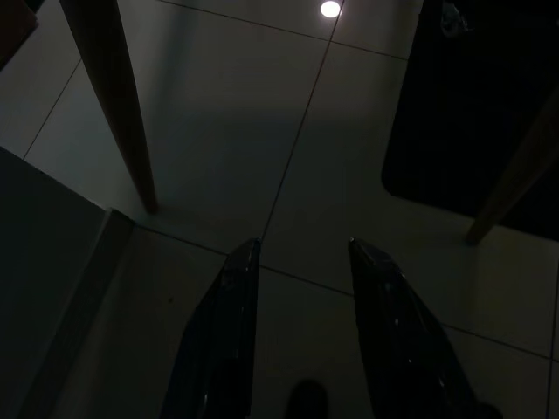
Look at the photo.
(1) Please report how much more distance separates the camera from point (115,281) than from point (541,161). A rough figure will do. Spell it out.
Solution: Twenty-six centimetres.
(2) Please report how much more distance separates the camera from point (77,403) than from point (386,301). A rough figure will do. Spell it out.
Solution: Fifty-eight centimetres.
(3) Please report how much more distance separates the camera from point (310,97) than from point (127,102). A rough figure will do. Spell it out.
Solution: Forty-one centimetres.
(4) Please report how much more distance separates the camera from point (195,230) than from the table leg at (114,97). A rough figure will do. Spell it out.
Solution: Thirty-five centimetres.
